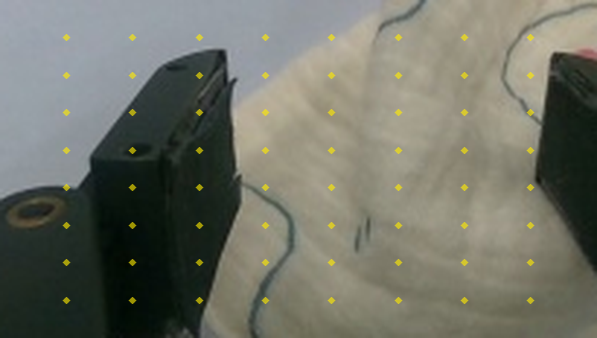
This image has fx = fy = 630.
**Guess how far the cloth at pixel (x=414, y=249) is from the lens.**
about 4.1 inches

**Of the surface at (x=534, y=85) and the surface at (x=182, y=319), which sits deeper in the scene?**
the surface at (x=534, y=85)

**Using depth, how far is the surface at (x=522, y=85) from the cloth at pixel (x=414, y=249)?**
about 1.6 inches

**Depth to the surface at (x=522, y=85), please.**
about 4.6 inches

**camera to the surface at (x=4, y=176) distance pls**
about 5.5 inches

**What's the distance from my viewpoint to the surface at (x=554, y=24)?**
about 4.9 inches

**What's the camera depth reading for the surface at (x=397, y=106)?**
about 4.4 inches

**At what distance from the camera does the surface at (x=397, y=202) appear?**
about 4.2 inches

